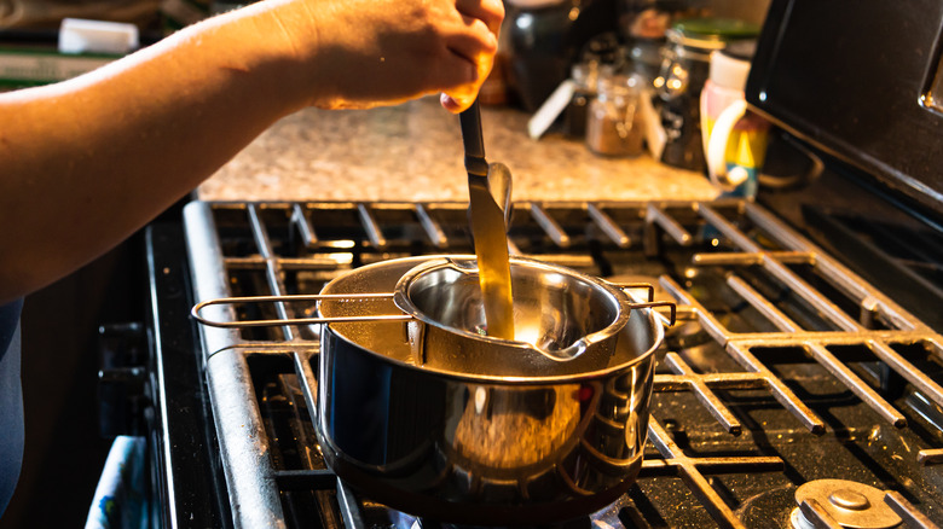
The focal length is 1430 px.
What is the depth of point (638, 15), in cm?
152.4
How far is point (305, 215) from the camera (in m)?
1.149
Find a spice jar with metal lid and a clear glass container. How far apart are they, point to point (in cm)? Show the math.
Spice jar with metal lid: at (690, 82), depth ≈ 139.9 cm
Clear glass container: at (615, 117), depth ≈ 144.5 cm
Gap across the image ≈ 7.5 cm
Depth gap = 144.5 - 139.9 = 4.6 cm
Straight-line distance = √(gap across the image² + depth gap²) = √(7.5² + 4.6²) = 8.8 cm
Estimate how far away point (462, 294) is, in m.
0.858
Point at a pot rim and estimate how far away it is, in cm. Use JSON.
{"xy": [504, 342], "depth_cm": 76.5}
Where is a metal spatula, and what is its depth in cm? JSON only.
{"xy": [486, 231], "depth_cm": 83.5}
